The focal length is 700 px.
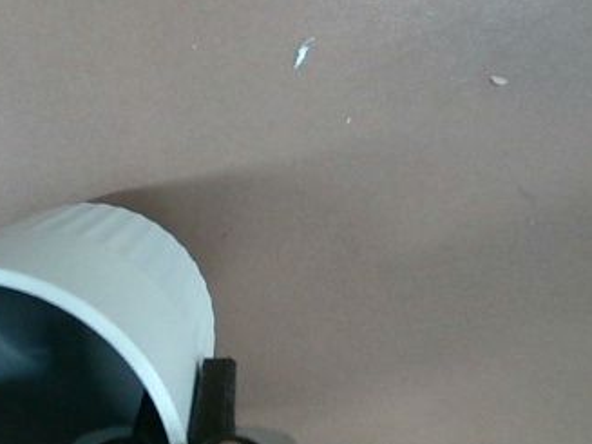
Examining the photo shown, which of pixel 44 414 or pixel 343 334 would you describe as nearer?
pixel 44 414

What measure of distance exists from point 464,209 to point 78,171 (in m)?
0.124

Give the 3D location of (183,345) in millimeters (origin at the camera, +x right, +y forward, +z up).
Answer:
(-25, 156, -27)

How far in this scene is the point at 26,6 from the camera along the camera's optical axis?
0.683ft

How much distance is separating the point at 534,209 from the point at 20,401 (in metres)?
0.167

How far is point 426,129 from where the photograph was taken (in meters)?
0.225

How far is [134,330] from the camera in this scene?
0.433 feet

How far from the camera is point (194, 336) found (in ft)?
0.569

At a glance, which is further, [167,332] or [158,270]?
[158,270]

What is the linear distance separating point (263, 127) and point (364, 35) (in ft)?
0.141

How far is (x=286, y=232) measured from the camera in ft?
0.748

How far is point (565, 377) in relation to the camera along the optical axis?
9.59 inches

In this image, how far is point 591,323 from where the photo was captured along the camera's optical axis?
241 millimetres

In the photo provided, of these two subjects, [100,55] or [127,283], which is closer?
[127,283]

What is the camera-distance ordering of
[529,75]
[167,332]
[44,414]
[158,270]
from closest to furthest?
[167,332]
[158,270]
[44,414]
[529,75]

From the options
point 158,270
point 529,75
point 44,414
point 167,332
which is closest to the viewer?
point 167,332

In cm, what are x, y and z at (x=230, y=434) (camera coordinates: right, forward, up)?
(-1.2, 13.2, -3.8)

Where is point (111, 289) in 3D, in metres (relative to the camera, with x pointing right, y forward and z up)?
(-0.037, 0.141, -0.013)

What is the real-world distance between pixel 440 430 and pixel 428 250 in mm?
60

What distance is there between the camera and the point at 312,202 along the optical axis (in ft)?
0.744

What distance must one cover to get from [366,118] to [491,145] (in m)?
0.041

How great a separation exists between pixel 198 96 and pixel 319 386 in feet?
0.337

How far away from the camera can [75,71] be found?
21.3 centimetres
